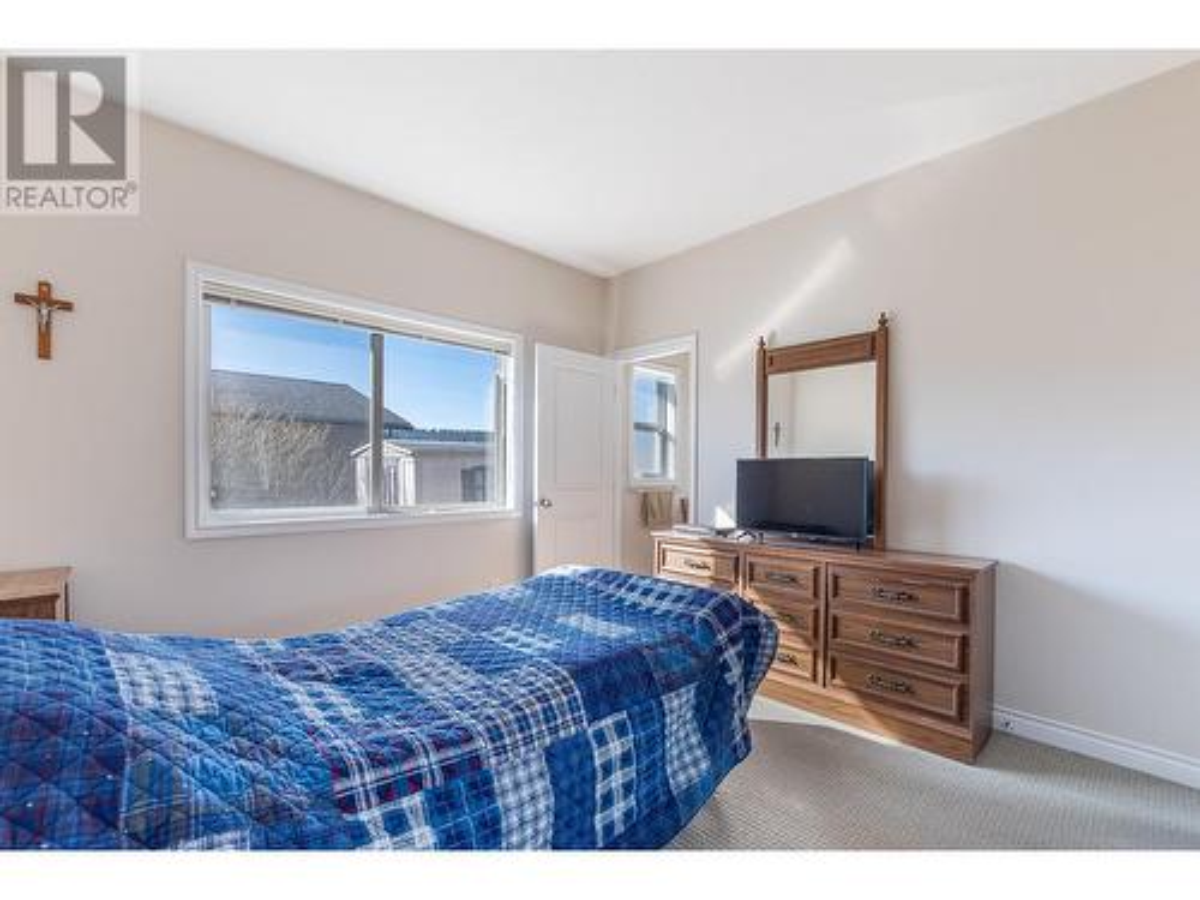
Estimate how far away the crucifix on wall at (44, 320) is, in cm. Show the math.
Edge pixels: (22, 291), (50, 360)
Real span ~ 30.2 cm
Apparent span = sqrt((50 - 22)**2 + (360 - 291)**2) = 74 px
Focal length ~ 550 px
Depth = focal length * real span / apparent span = 550 * 30.2 / 74 = 224.5 cm
